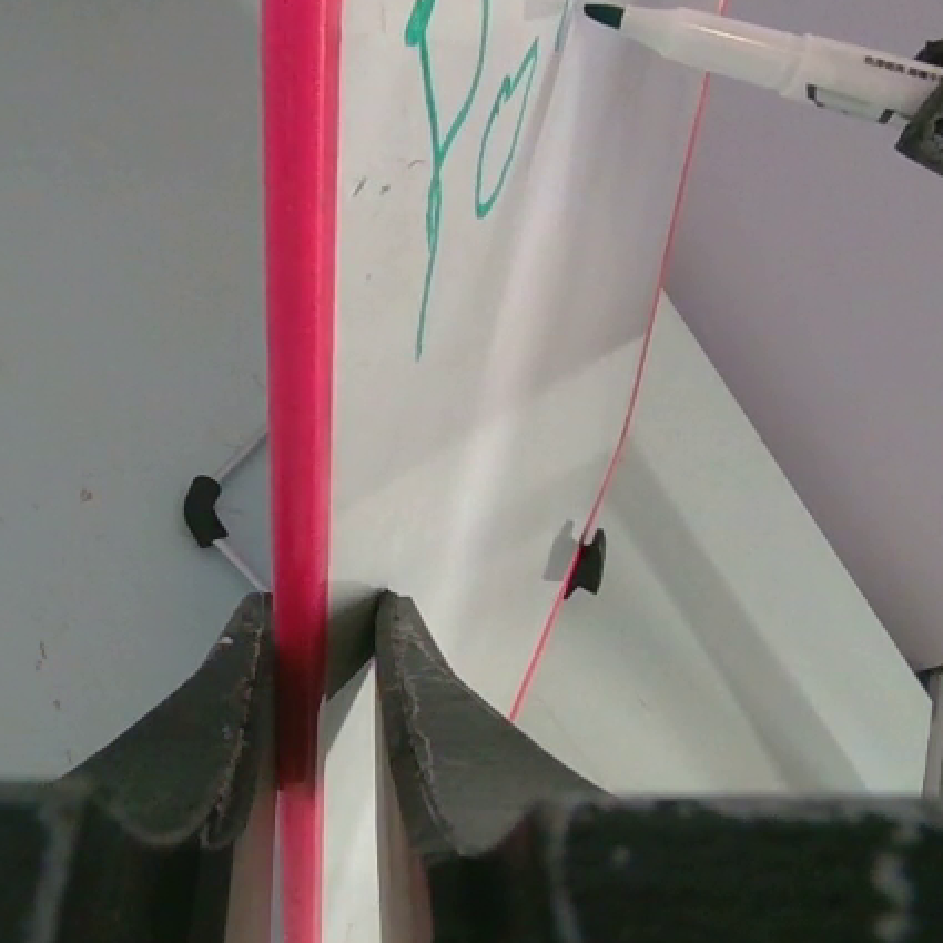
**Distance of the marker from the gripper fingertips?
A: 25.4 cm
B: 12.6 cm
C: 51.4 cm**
B

